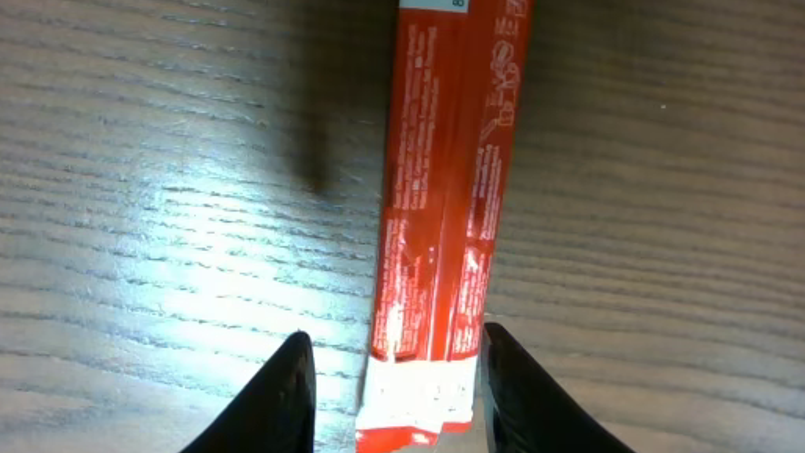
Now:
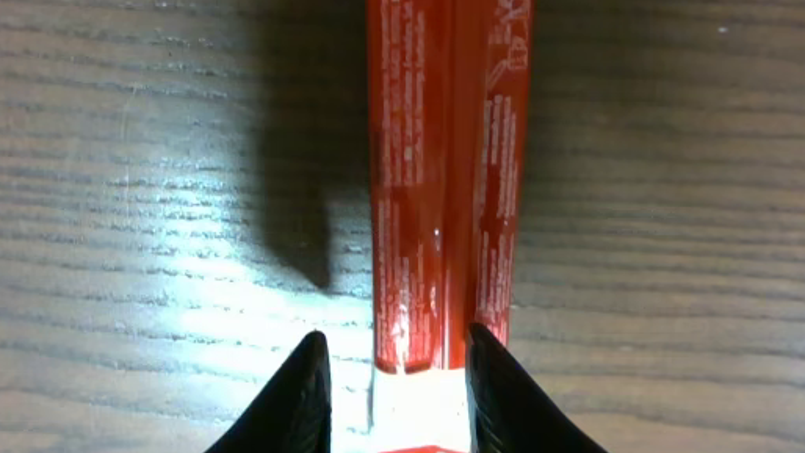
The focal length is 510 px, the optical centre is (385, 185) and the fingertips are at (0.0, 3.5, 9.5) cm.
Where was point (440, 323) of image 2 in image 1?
[427, 322]
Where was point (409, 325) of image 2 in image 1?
[402, 322]
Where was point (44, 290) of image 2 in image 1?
[95, 272]
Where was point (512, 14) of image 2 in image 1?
[505, 84]
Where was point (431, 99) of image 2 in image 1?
[438, 144]
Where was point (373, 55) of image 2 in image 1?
[396, 105]
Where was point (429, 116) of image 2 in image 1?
[435, 157]
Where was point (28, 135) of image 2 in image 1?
[102, 142]
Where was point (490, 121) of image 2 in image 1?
[481, 164]
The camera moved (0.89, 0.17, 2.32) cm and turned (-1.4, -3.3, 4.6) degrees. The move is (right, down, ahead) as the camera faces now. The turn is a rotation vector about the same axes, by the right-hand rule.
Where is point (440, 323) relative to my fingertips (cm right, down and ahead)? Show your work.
Match in image 1: (427, 322)
Lens distortion: small
Corrected for the turn = (427, 322) rotated by (1.4, 3.3, -4.6) degrees = (467, 305)
Parallax in x = 467 − 440 = 27 px
Pixels from centre = 467 − 385 = 82 px
Depth = (focal length × move right − pixels from centre × move ahead) ÷ parallax = (510 × 0.89 − 82 × 2.32) ÷ 27 = (453.9 − 190.24) ÷ 27 = 263.66 ÷ 27 = 9.8 cm
Right of the camera = (x − centre x) × depth ÷ focal length = (440 − 385) × 9.8 ÷ 510 = 1.1 cm
Down from the camera = (y − centre y) × depth ÷ focal length = (323 − 185) × 9.8 ÷ 510 = 2.7 cm
From the fingertips = (right, down, depth) − fingertips = (1.1, 2.7, 9.8) − (0.0, 3.5, 9.5) = (1.1, -0.8, 0.3) cm
Between the fingers? maybe
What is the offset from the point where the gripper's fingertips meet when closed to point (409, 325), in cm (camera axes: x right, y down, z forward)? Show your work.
Match in image 1: (402, 322)
Lens distortion: small
Corrected for the turn = (402, 322) rotated by (1.4, 3.3, -4.6) degrees = (442, 306)
Parallax in x = 442 − 409 = 33 px
Pixels from centre = 442 − 385 = 57 px
Depth = (focal length × move right − pixels from centre × move ahead) ÷ parallax = (510 × 0.89 − 57 × 2.32) ÷ 33 = (453.9 − 132.24) ÷ 33 = 321.66 ÷ 33 = 9.7 cm
Right of the camera = (x − centre x) × depth ÷ focal length = (409 − 385) × 9.7 ÷ 510 = 0.5 cm
Down from the camera = (y − centre y) × depth ÷ focal length = (325 − 185) × 9.7 ÷ 510 = 2.7 cm
From the fingertips = (right, down, depth) − fingertips = (0.5, 2.7, 9.7) − (0.0, 3.5, 9.5) = (0.5, -0.8, 0.2) cm
Between the fingers? maybe
